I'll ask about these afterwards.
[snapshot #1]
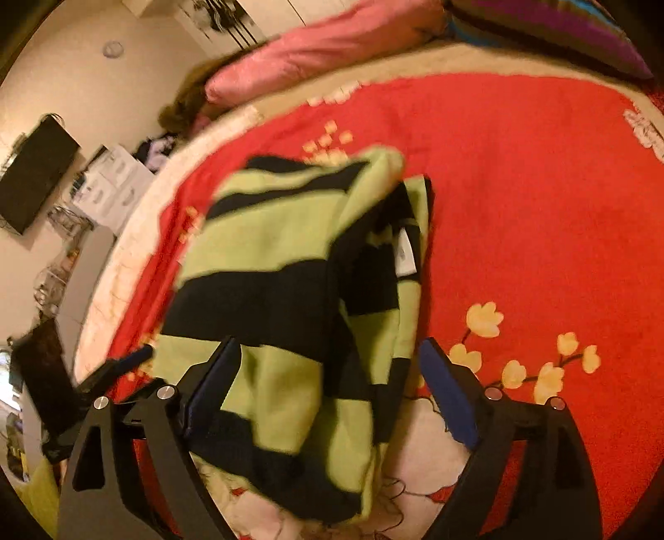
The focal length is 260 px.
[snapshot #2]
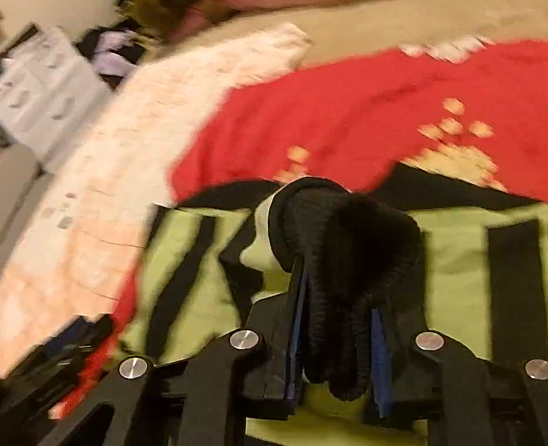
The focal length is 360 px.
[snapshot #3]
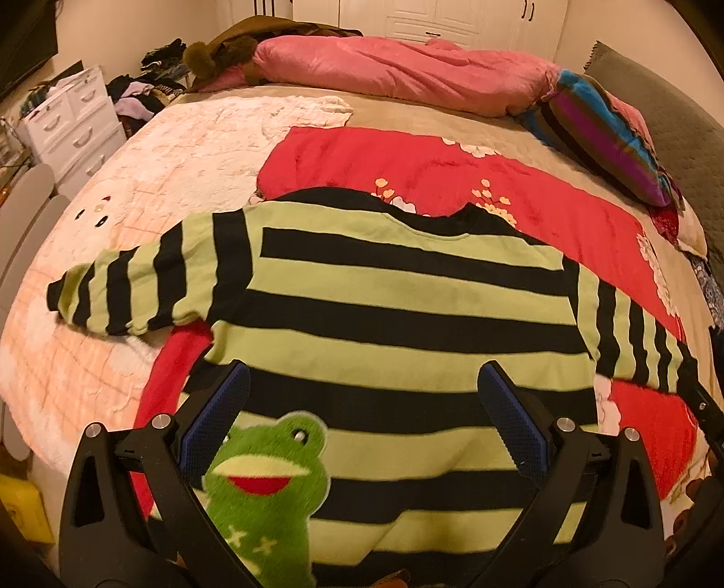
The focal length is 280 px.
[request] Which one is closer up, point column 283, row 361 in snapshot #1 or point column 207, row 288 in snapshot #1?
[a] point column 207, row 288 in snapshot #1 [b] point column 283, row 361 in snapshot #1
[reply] b
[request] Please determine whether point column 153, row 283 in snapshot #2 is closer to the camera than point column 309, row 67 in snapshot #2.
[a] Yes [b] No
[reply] a
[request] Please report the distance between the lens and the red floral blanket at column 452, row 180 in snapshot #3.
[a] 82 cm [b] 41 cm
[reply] b
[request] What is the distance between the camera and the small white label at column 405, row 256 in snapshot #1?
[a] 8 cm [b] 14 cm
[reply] b
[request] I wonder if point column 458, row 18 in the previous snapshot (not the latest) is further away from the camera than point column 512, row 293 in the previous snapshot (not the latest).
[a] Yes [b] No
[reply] a
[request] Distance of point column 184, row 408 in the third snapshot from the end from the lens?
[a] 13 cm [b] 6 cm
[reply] b
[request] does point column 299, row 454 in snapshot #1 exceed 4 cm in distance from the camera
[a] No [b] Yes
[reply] b
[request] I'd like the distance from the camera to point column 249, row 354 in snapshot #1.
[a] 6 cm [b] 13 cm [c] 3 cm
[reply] b
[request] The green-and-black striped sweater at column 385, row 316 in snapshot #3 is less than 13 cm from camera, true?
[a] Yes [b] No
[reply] b
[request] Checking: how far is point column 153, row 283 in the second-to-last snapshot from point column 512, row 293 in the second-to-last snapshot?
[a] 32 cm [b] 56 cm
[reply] a
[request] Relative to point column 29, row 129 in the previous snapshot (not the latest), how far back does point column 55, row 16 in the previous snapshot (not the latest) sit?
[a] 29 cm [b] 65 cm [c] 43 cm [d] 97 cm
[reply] a
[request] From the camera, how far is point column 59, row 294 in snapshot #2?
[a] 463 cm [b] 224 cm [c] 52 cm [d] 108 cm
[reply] c
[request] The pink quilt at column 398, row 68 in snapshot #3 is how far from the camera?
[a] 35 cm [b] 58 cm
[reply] b
